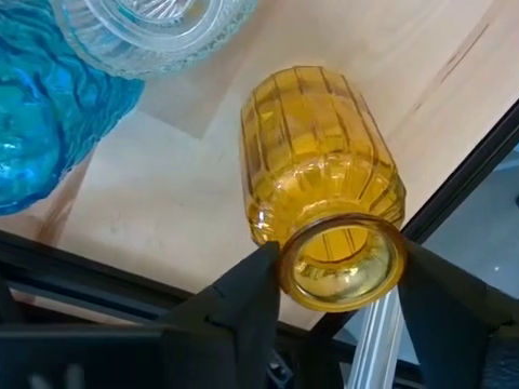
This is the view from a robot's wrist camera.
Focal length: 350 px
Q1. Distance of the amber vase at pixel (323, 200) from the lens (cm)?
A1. It's 10.2 cm away.

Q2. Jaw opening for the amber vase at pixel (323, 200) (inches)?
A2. My estimate is 2.0 in.

